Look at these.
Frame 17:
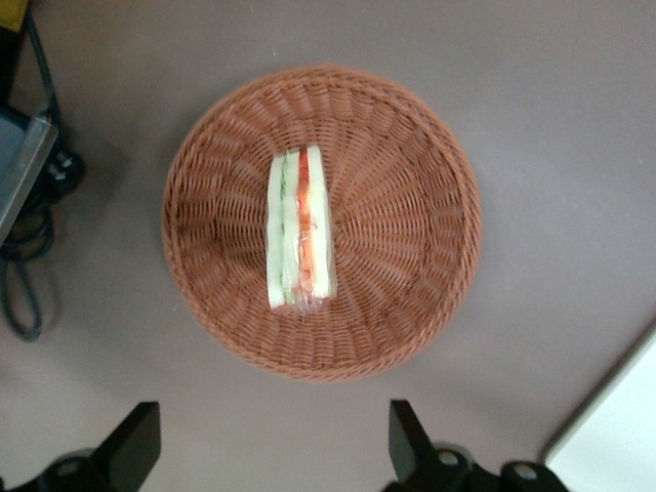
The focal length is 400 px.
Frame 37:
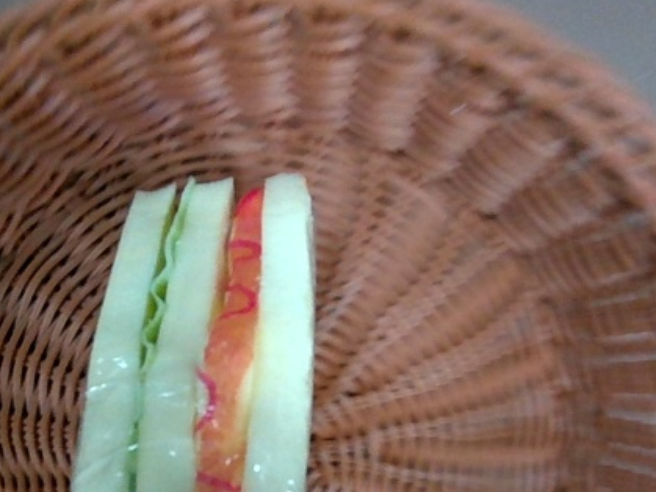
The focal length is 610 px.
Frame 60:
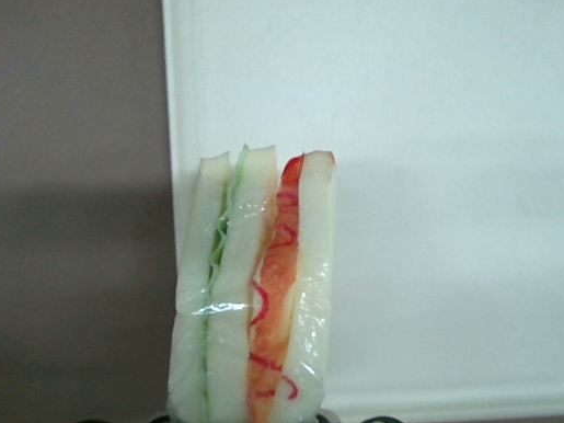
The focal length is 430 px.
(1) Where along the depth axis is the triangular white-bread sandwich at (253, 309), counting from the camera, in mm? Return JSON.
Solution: {"value_mm": 112}
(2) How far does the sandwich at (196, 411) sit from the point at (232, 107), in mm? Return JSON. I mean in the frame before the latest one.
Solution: {"value_mm": 101}
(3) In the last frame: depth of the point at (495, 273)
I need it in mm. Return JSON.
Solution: {"value_mm": 242}
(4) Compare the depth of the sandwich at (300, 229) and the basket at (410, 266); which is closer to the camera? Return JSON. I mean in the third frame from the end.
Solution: {"value": "sandwich"}
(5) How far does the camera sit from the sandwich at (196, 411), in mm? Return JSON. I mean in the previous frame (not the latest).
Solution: {"value_mm": 125}
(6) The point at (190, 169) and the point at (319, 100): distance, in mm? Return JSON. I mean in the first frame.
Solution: {"value_mm": 133}
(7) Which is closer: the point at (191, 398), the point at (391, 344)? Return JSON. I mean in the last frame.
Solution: {"value": "point at (191, 398)"}
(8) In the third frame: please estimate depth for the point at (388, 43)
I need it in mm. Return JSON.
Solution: {"value_mm": 219}
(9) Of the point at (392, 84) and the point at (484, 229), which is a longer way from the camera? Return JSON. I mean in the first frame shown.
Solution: {"value": "point at (484, 229)"}
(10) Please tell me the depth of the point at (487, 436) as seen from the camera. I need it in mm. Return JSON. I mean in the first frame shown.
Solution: {"value_mm": 469}
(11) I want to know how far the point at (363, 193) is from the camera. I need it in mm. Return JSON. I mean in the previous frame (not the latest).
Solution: {"value_mm": 202}
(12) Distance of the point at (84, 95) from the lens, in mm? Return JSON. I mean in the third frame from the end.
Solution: {"value_mm": 399}
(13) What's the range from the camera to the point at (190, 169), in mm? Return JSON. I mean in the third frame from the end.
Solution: {"value_mm": 364}
